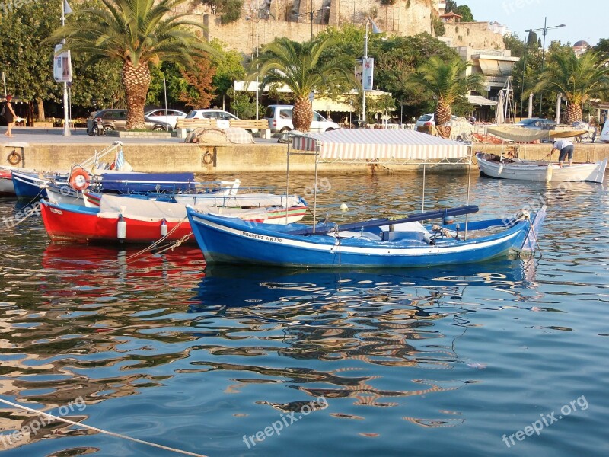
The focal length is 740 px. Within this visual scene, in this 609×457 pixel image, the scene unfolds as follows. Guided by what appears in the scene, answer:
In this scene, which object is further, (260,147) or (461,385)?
(260,147)

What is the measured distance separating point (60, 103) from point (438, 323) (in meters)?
44.7

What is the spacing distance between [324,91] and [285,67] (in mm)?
10709

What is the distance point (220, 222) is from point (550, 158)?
107 ft

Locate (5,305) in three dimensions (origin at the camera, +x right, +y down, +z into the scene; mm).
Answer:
(-4885, 1251, 12094)

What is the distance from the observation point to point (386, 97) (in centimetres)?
5219

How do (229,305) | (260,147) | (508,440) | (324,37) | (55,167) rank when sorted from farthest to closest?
(324,37)
(260,147)
(55,167)
(229,305)
(508,440)

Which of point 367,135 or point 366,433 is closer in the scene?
point 366,433

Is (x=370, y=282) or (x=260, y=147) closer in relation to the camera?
(x=370, y=282)

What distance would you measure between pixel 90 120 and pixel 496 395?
32.6 metres

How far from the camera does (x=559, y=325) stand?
37.1 ft

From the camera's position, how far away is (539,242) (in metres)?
18.7

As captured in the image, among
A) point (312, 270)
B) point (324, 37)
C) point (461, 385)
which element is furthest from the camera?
point (324, 37)

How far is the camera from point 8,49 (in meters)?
44.0

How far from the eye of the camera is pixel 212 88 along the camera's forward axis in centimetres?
5381

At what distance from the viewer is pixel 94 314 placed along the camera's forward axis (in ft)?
38.2

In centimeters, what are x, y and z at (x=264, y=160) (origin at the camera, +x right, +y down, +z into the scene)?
(-185, -315, 3419)

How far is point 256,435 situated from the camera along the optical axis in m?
7.30

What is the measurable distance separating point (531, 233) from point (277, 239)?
6.29 m

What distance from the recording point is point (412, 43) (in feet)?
194

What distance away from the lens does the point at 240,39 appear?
225 feet

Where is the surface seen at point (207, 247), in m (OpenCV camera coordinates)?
(-1.95, 0.39, 14.88)

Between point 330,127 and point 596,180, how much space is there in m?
14.3
